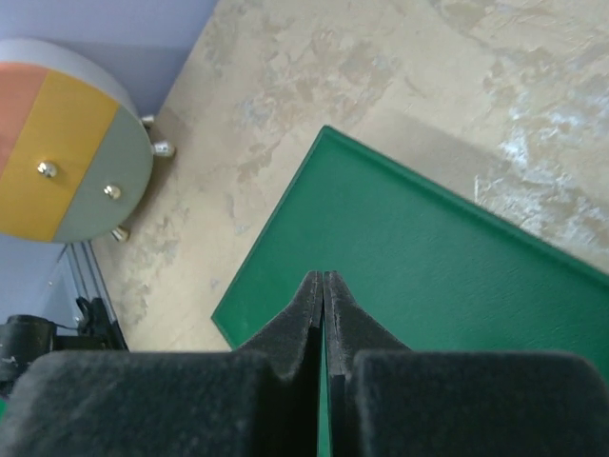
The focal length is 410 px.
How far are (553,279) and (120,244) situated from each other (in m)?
0.628

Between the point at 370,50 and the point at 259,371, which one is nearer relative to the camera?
the point at 259,371

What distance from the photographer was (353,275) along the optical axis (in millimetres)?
244

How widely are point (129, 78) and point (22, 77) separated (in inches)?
8.80

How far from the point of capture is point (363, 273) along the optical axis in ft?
0.787

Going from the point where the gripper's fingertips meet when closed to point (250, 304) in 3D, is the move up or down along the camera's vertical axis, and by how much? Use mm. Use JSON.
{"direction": "down", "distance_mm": 36}

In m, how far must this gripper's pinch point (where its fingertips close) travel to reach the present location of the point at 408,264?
0.089

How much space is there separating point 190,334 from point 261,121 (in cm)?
26.2

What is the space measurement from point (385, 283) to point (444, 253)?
0.037 metres

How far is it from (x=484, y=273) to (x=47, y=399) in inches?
7.64

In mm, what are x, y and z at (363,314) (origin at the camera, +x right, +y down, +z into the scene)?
(14, 21, 99)

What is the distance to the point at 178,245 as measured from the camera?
547 millimetres

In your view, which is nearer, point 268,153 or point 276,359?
point 276,359

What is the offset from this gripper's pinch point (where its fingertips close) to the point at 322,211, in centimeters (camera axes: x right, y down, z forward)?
(0.5, -2.9, 12.5)

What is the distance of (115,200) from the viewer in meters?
0.594

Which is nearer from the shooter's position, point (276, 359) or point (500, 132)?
point (276, 359)

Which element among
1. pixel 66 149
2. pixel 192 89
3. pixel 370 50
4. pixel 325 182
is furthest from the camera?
pixel 192 89

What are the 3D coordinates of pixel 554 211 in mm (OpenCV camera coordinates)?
(162, -11, 258)

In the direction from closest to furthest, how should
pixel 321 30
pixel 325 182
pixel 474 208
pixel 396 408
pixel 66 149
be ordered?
pixel 396 408 → pixel 474 208 → pixel 325 182 → pixel 321 30 → pixel 66 149

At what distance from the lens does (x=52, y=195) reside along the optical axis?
0.552 meters

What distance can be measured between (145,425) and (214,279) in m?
0.461

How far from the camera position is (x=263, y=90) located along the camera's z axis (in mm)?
501

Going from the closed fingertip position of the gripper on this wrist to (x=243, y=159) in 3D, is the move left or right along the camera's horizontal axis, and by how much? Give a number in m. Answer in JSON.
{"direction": "left", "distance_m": 0.079}

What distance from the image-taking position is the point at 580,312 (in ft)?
0.539

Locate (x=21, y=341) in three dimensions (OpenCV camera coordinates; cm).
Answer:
(-33.1, 13.2, 49.7)

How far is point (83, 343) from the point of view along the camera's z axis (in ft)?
1.832

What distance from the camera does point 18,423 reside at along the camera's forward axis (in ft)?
0.103
